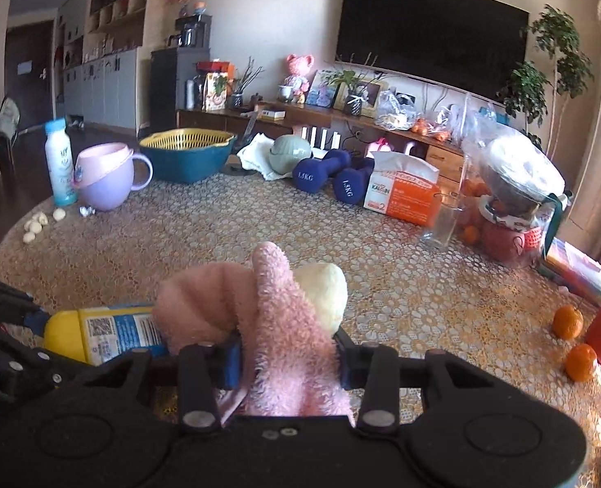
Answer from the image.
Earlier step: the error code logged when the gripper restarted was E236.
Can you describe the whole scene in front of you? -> You are looking across a table with a patterned cover in a living room, with a pink fuzzy cloth near your gripper. On the table are a purple cup, a basket, blue dumbbells, a tissue pack, a drinking glass and some orange fruit. Behind it are a long wooden cabinet with decorations, a large dark TV on the wall and a leafy plant.
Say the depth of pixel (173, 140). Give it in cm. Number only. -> 60.5
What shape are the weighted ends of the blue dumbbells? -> The ends of the dumbbells are chunky and many-sided, with flat faces.
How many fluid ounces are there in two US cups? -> There are 16 US fluid ounces in two US cups.
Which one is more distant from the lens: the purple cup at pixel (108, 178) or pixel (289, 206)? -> pixel (289, 206)
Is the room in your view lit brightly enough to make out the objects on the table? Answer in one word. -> Yes
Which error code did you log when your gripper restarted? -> Error code E236
